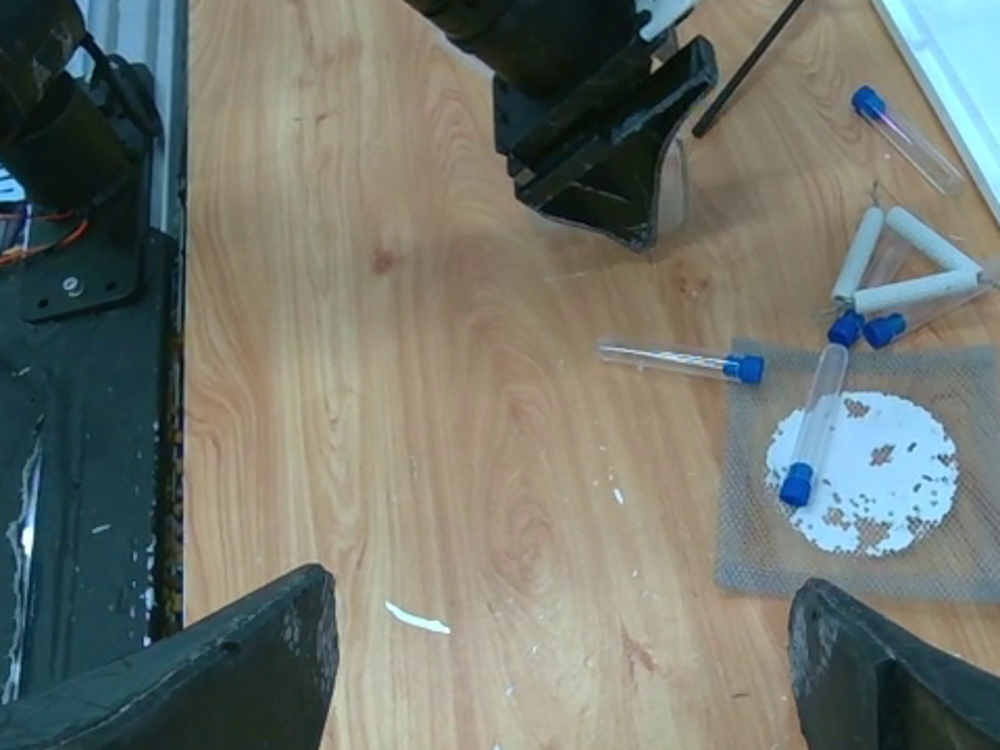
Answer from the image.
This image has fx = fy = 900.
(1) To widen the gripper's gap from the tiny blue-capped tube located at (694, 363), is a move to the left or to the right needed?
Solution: Left.
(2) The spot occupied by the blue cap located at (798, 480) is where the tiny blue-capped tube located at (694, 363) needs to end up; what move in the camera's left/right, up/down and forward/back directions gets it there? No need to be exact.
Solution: Right: 4 centimetres, down: 6 centimetres, back: 4 centimetres.
